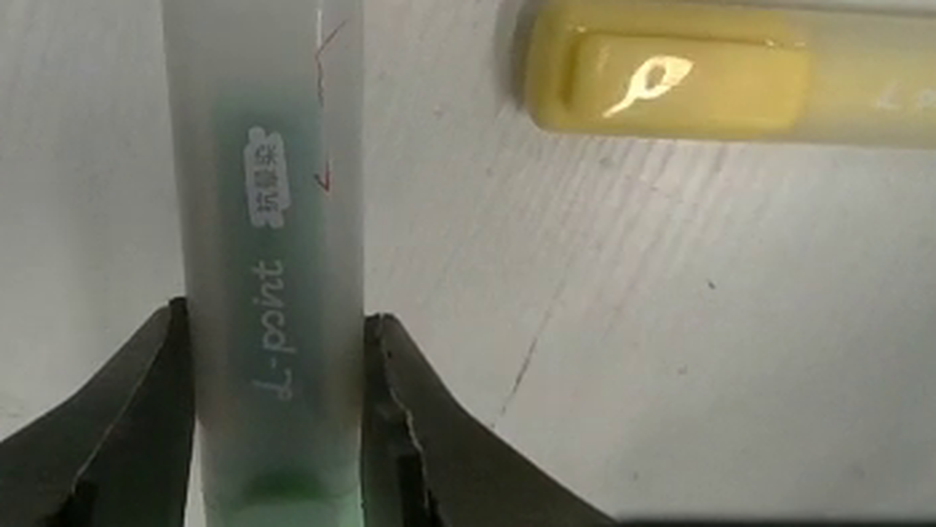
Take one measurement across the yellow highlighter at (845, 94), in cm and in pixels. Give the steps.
True size ≈ 2.4 cm
Edge pixels: (842, 146), (851, 10)
Apparent size = √((851 - 842)² + (146 - 10)²) = 136 px
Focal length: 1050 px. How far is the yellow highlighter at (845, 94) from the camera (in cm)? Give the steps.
Depth = focal length × true size / apparent size = 1050 × 2.4 / 136 = 18.5 cm
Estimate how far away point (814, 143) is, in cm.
18.7
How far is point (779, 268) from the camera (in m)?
0.204
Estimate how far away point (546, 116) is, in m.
0.178
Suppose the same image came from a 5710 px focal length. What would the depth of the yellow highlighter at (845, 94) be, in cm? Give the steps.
Depth = focal length × true size / apparent size = 5710 × 2.4 / 136 = 100.8 cm
